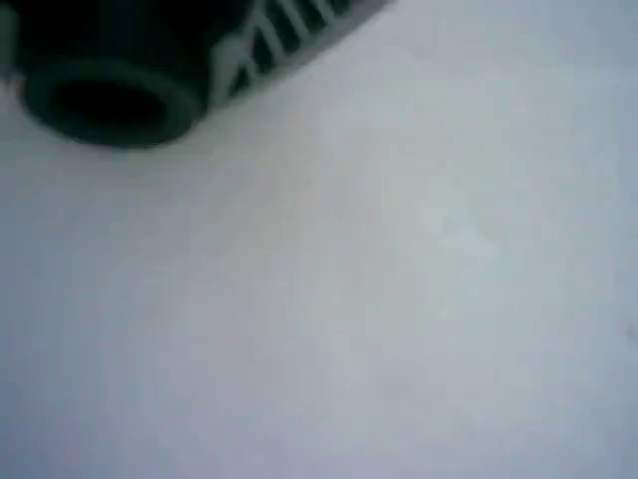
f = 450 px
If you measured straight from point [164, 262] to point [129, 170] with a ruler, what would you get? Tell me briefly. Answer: distance from point [164, 262] to point [129, 170] is roughly 0.028 meters
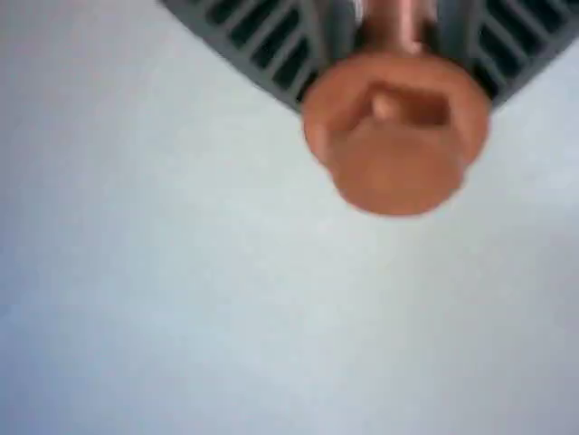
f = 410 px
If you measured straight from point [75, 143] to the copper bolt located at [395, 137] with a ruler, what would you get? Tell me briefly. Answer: distance from point [75, 143] to the copper bolt located at [395, 137] is roughly 0.098 meters
